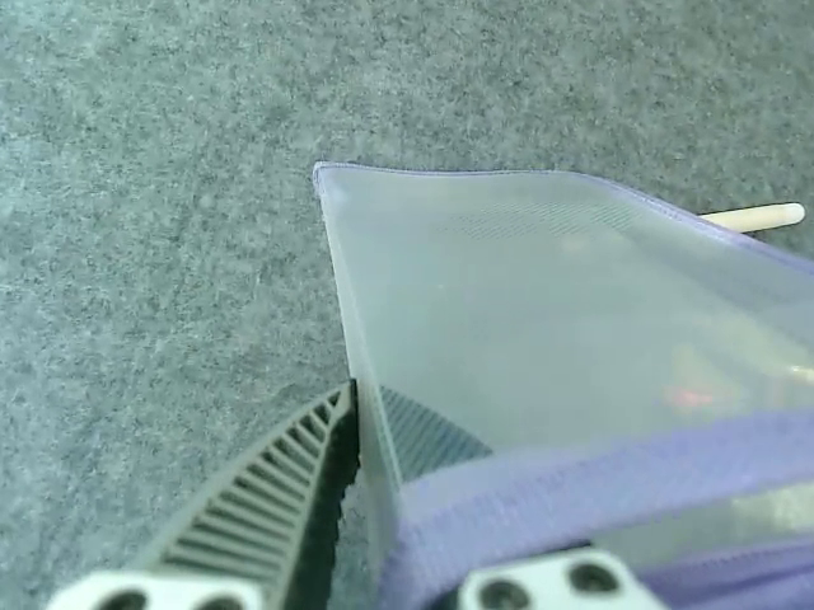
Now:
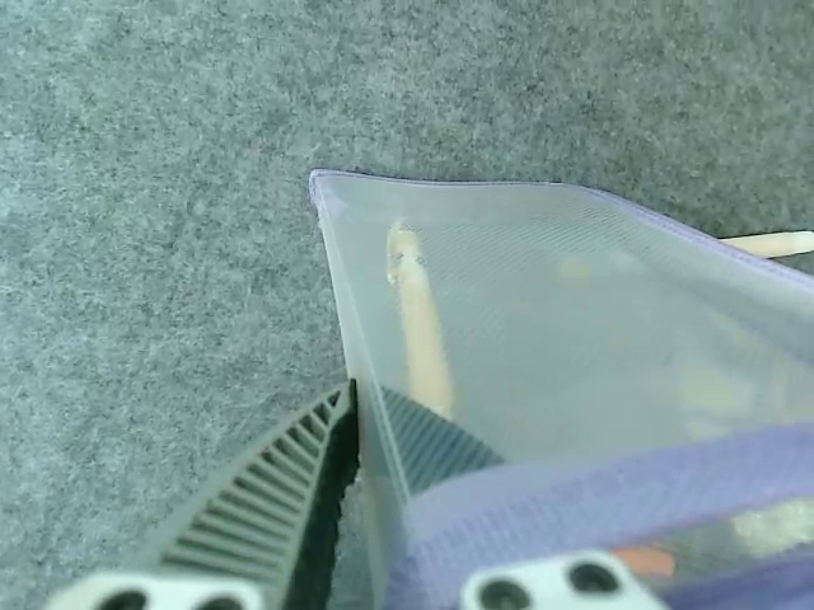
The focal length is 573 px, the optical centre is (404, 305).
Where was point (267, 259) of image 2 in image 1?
[275, 249]
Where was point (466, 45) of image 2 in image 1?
[453, 46]
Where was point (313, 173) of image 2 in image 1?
[316, 165]
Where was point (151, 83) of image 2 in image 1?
[158, 84]
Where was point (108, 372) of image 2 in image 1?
[112, 371]
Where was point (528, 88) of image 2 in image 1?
[514, 83]
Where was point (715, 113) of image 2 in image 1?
[688, 102]
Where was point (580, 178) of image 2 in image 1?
[572, 163]
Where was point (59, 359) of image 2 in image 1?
[59, 358]
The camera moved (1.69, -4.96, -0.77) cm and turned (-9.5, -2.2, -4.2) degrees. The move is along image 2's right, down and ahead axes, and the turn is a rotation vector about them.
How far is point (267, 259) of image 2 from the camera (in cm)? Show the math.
In image 1: (275, 249)
Lens distortion: small
Without the rotation = (275, 249) rotated by (9.5, 2.2, 4.2) degrees = (302, 143)
Parallax in y = 143 − 259 = -116 px
Pixels from centre = 143 − 305 = -162 px
Depth = (focal length × move down − pixels from centre × move ahead) ÷ parallax = (573 × (-4.96) − (-162) × (-0.77)) ÷ (-116) = (-2842.08 − 124.74) ÷ (-116) = -2966.82 ÷ (-116) = 25.6 cm
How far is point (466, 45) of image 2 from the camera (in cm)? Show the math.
In image 1: (453, 46)
Lens distortion: small
Without the rotation = (453, 46) rotated by (9.5, 2.2, 4.2) degrees = (506, -75)
Parallax in y = -75 − 45 = -120 px
Pixels from centre = -75 − 305 = -380 px
Depth = (focal length × move down − pixels from centre × move ahead) ÷ parallax = (573 × (-4.96) − (-380) × (-0.77)) ÷ (-120) = (-2842.08 − 292.6) ÷ (-120) = -3134.68 ÷ (-120) = 26.1 cm
